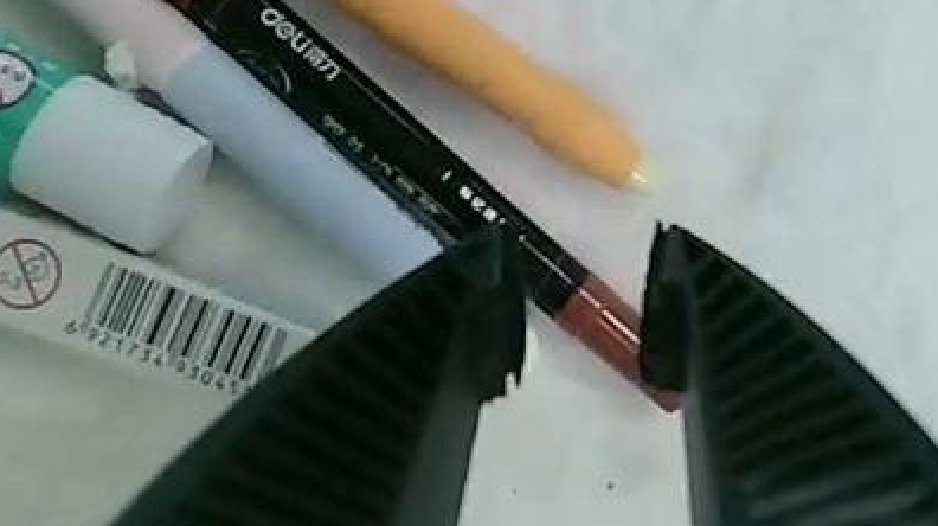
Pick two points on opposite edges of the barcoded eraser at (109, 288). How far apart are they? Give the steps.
Actual size ≈ 1.6 cm
Edges: (85, 351), (124, 252)
Size in the image = sqrt((124 - 85)^2 + (351 - 252)^2) = 106 px
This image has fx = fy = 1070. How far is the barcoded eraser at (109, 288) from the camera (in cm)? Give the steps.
Distance from the camera = focal length * actual size / size in the image = 1070 * 1.6 / 106 = 16.2 cm
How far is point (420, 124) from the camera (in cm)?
18.3
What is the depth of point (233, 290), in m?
0.184
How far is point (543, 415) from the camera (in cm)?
19.1
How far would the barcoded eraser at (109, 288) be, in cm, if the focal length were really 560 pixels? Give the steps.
Distance from the camera = focal length * actual size / size in the image = 560 * 1.6 / 106 = 8.5 cm
